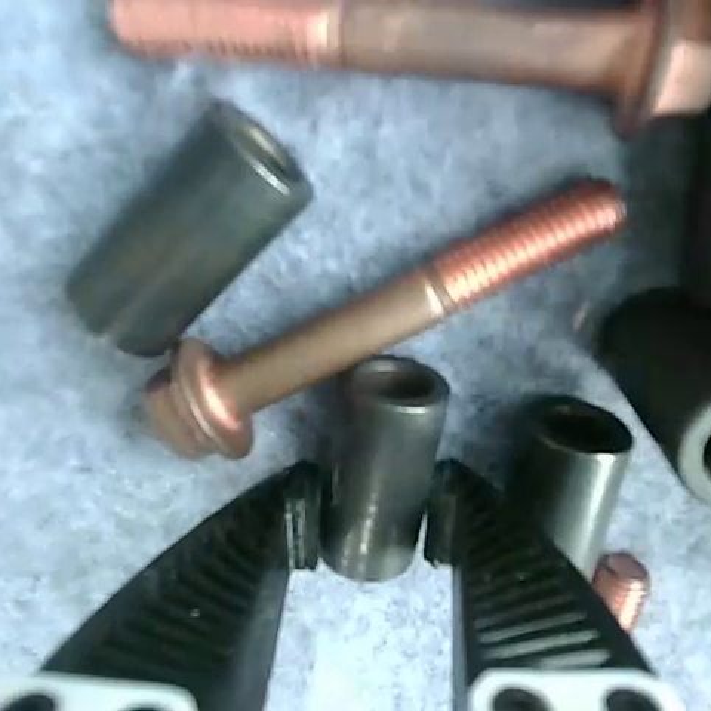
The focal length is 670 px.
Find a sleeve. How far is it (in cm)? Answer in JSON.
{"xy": [387, 430], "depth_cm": 9.6}
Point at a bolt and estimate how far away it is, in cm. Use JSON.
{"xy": [369, 334], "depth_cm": 9.7}
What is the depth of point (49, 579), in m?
0.132
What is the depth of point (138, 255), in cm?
8.7
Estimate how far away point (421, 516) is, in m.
0.109
